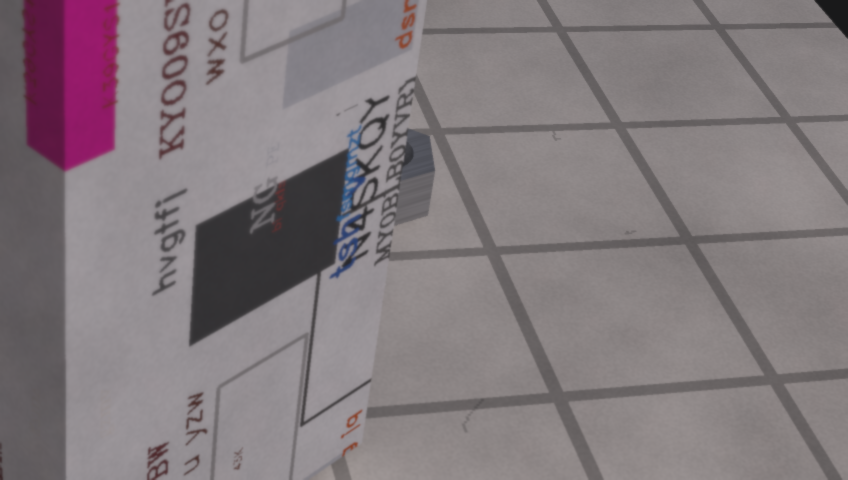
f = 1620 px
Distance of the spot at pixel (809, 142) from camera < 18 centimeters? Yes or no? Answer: no
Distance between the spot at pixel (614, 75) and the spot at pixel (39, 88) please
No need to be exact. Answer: 27 centimeters
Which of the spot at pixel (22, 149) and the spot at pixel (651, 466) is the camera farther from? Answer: the spot at pixel (651, 466)
